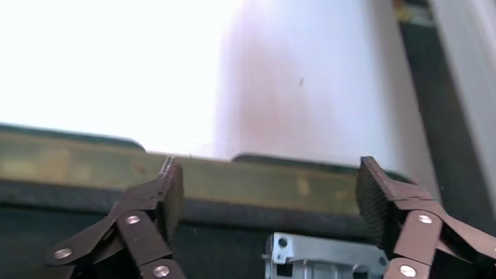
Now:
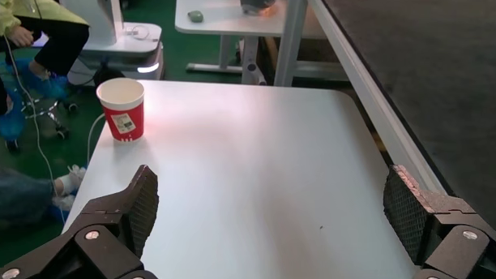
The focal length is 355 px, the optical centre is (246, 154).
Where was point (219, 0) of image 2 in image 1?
out of view
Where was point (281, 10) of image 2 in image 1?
out of view
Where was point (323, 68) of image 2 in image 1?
out of view
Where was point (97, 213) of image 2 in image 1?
on the gripper
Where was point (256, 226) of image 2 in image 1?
[219, 66]
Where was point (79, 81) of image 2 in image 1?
out of view
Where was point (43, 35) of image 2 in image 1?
out of view
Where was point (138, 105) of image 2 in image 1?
out of view
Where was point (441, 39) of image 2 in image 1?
out of view
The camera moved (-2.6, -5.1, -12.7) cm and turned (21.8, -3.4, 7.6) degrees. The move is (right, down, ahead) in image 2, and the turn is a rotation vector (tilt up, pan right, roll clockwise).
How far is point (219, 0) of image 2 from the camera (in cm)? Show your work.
In image 1: out of view, so can't triangulate
Estimated depth ~ 142.0 cm
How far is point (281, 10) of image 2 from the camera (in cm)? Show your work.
In image 1: out of view, so can't triangulate
Estimated depth ~ 140.4 cm
